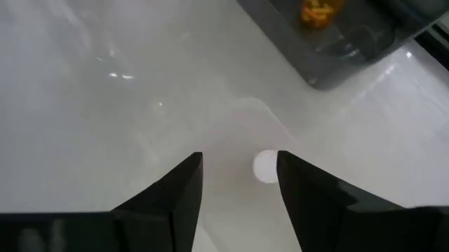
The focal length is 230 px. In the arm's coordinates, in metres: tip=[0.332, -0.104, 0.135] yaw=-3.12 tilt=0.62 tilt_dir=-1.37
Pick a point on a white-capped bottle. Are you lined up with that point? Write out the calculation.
White-capped bottle: pixel (266, 166)
Where the gripper would land, going straight down: (249, 174)
Error right in the picture ≈ 0.014 m
Error up in the picture ≈ 0.004 m
Picture right, in the arm's axes = (cos(yaw), sin(yaw)) = (cos(-3.12), sin(-3.12)) = (-1.000, -0.022)
Picture up, in the arm's axes = (-sin(yaw), cos(yaw)) = (0.022, -1.000)
Move = error right × picture right + error up × picture up = 0.014 × (-1.000, -0.022) + 0.004 × (0.022, -1.000) = (-0.014, -0.004) m
New position = tip + move = (0.332, -0.104) + (-0.014, -0.004) = (0.318, -0.108) m
Distance to move = √((-0.014)² + (-0.004)²) = 0.015 m
Lined up (within 0.02 m)? 0.015 < 0.02, so yes
